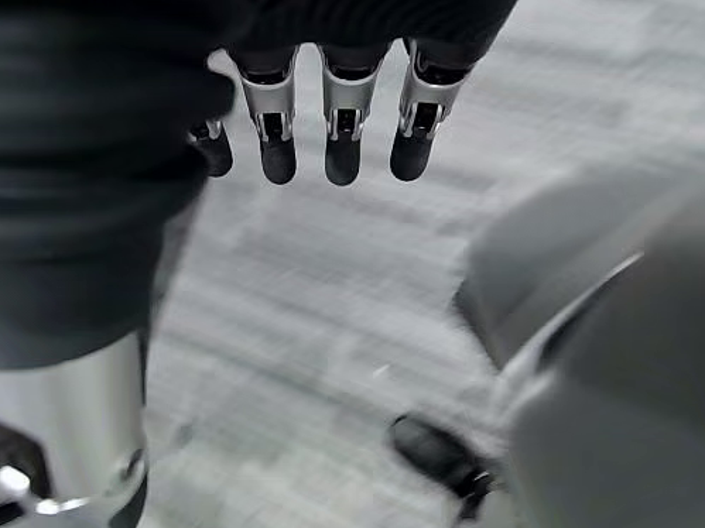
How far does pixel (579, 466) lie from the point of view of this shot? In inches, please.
6.2 inches
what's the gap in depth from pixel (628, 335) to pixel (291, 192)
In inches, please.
20.6 inches
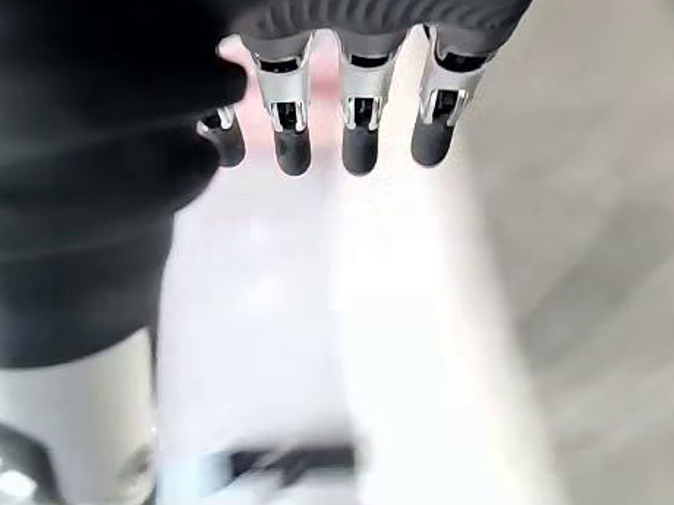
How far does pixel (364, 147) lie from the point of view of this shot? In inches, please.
7.0 inches
